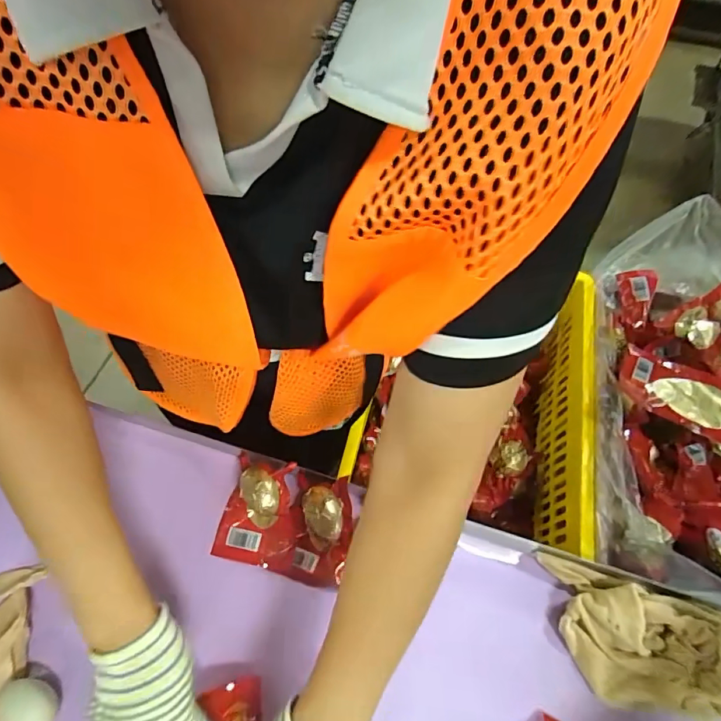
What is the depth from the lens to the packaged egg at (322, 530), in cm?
50.0
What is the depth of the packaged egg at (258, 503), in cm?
51.3
